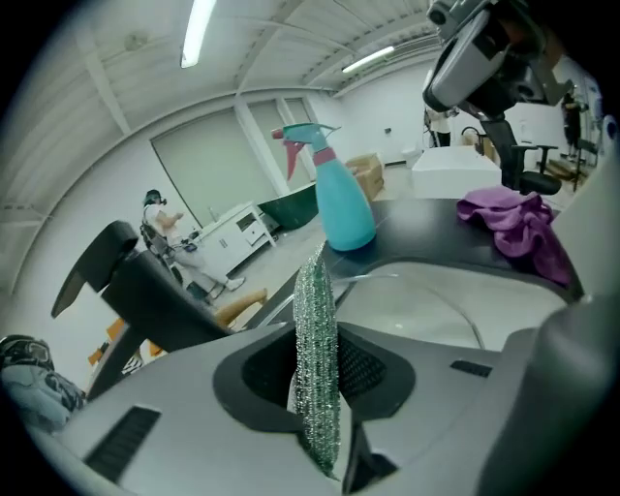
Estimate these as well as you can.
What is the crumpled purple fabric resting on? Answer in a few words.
The dark tabletop
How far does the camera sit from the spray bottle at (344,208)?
approx. 19.0 centimeters
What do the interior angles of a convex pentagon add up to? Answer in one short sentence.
They add up to 540 degrees.
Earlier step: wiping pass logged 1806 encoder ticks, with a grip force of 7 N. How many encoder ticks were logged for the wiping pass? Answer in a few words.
1806 encoder ticks
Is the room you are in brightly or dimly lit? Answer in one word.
Brightly
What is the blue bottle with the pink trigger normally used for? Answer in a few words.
Spraying liquid, such as cleaner
